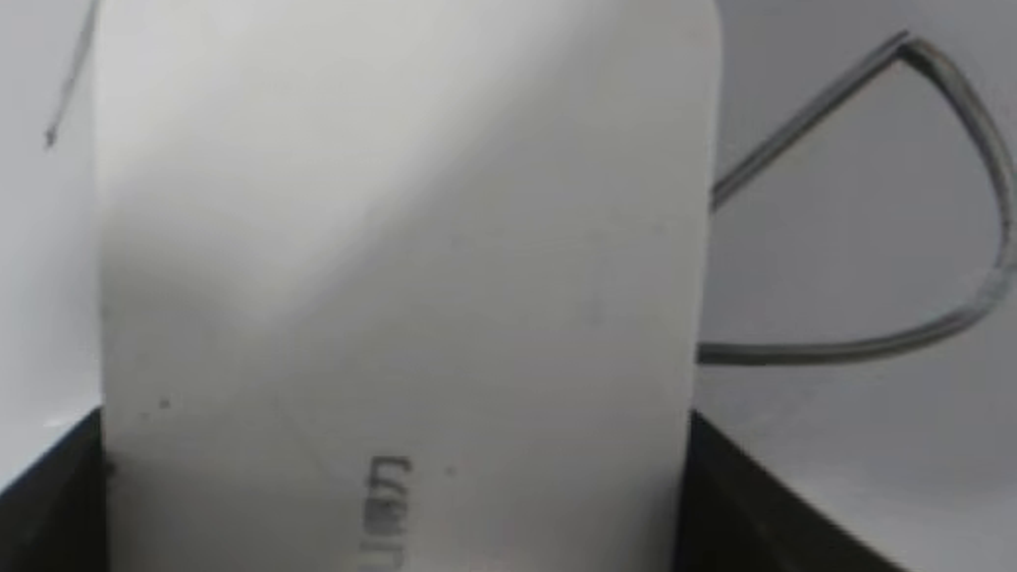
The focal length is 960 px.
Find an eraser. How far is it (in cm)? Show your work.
Location: (409, 221)
Edges: (103, 330), (695, 330)
Size in pixels = 695 - 103 = 592 px
Physical size ≈ 5.8 cm
Distance from the camera = focal length * physical size / size in pixels = 960 * 5.8 / 592 = 9.4 cm
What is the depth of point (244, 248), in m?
0.094
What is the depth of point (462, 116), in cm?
9.1
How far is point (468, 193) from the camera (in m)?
0.092
